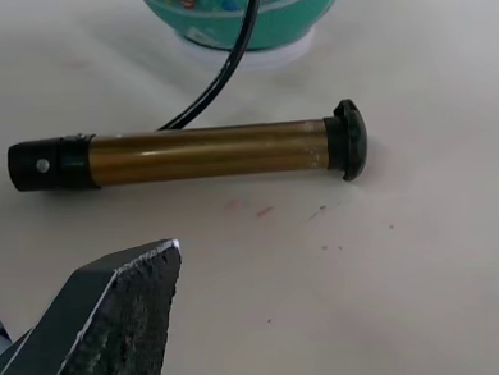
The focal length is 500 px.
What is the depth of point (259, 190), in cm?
29.2
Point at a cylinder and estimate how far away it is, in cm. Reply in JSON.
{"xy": [85, 161], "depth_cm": 26.8}
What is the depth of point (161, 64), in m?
0.400
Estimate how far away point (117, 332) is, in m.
0.070
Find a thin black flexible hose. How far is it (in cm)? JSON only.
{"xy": [250, 15], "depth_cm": 30.0}
